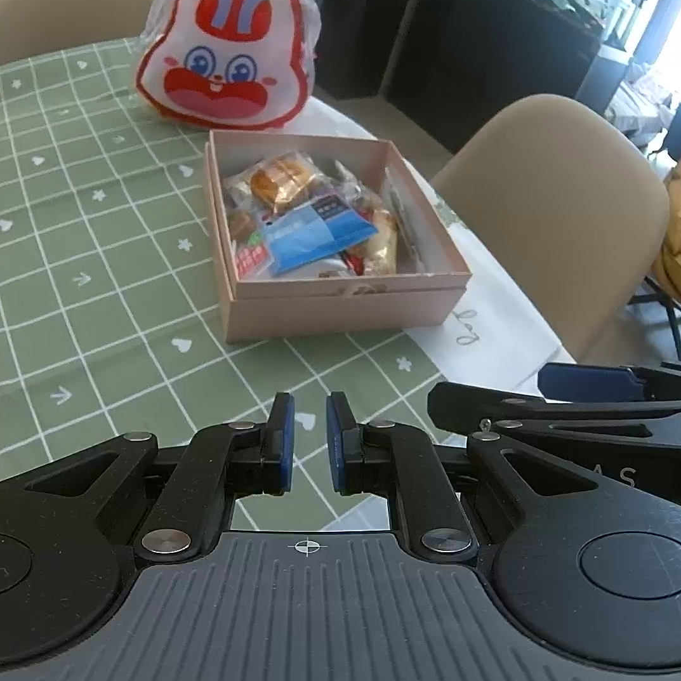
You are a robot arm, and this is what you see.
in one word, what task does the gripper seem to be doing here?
reaching

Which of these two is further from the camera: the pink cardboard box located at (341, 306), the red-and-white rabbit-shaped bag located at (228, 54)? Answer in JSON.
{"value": "red-and-white rabbit-shaped bag"}

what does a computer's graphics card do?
it processes and renders the images that get shown on the screen.

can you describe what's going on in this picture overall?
a black two-fingered gripper is held over a table with a green and white grid-patterned cloth. on the table there's an open pink box full of wrapped items, with a red and white cartoon-faced thing in clear plastic behind it. beige chairs and a dark piece of furniture are in the background.

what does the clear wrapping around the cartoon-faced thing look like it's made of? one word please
plastic

